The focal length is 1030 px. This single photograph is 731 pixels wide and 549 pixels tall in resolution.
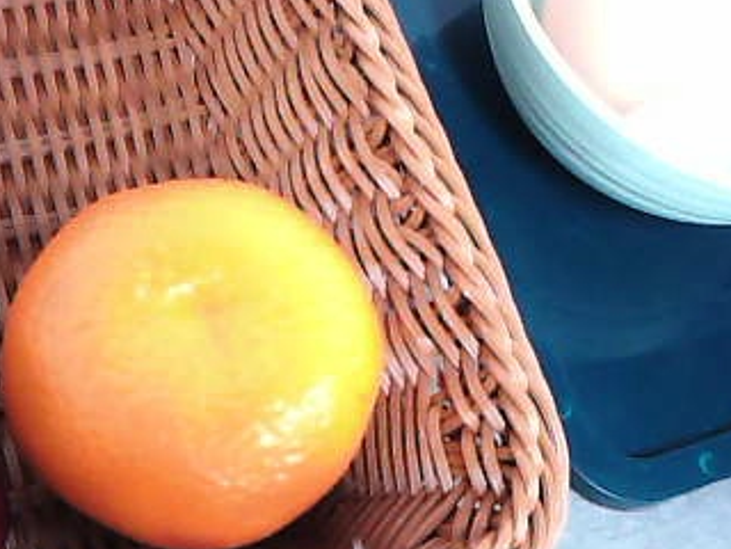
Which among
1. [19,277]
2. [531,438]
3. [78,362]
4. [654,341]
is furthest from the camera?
[654,341]

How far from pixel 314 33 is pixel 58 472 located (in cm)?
12.1

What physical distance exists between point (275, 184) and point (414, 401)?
7.2 cm

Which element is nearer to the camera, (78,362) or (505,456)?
(78,362)

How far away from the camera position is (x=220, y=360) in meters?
0.193

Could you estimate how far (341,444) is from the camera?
0.200 metres

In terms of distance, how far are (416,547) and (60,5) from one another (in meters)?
0.175

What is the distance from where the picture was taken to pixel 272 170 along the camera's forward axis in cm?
26.6

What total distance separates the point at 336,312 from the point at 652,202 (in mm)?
114

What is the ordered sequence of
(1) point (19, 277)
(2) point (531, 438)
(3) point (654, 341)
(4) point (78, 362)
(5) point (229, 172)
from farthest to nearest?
(3) point (654, 341), (5) point (229, 172), (1) point (19, 277), (2) point (531, 438), (4) point (78, 362)

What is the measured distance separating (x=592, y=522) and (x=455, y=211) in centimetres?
10.1

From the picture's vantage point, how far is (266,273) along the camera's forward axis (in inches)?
7.94

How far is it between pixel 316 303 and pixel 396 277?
3.8 centimetres

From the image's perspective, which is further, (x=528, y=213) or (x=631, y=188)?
(x=528, y=213)

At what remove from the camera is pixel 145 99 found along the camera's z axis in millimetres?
282

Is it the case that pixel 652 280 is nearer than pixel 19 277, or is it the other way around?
pixel 19 277

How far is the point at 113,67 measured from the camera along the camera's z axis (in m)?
0.284

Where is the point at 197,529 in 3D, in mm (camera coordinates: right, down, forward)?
(-32, 49, 196)

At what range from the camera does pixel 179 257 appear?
0.201 meters

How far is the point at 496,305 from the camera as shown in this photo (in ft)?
0.724

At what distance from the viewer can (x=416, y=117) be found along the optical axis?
0.237 metres

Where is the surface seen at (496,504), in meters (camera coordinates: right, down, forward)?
(0.027, 0.047, 0.210)

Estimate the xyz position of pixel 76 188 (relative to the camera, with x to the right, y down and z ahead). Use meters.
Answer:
(-0.073, -0.021, 0.267)
